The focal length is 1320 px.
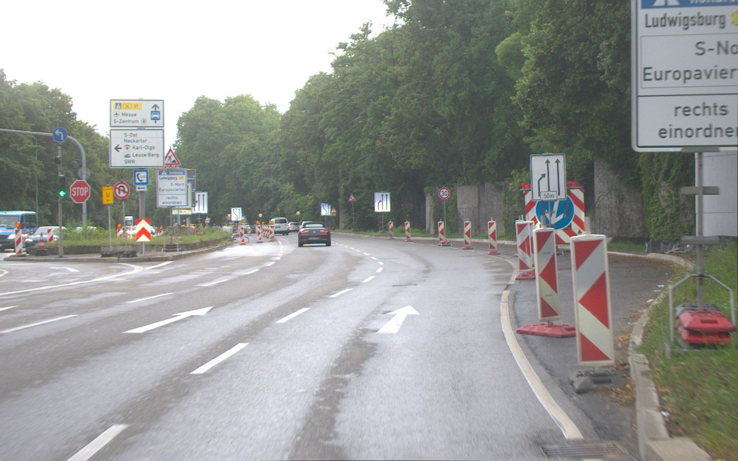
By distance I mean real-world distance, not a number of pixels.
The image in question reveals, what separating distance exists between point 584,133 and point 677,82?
43048mm

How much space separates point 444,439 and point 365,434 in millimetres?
538

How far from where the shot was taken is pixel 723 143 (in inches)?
480

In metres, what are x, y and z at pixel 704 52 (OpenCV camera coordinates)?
(3.12, -1.59, 12.17)

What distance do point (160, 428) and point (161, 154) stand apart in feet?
140

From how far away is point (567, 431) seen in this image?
29.0ft

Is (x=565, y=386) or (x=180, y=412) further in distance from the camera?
(x=565, y=386)

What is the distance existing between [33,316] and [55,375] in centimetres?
728

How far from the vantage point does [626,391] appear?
10.4 metres

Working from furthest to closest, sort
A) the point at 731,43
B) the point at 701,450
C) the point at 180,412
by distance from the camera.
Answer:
the point at 731,43
the point at 180,412
the point at 701,450

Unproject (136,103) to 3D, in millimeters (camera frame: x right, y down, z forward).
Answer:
(-8878, -4679, 50762)

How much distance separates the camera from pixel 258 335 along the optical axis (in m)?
15.7

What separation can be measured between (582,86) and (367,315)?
3711 centimetres

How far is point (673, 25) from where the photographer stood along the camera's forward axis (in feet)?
40.0

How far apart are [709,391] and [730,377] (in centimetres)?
48

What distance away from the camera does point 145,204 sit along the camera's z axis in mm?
44727

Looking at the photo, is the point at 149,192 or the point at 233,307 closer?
the point at 233,307

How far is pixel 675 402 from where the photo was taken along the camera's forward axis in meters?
8.90

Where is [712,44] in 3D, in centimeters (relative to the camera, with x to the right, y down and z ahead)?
(319, -166, 1214)

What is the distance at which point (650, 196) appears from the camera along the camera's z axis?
54.5m

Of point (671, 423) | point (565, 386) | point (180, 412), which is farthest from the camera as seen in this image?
point (565, 386)

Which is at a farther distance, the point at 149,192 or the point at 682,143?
the point at 149,192

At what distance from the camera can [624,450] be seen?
831 cm
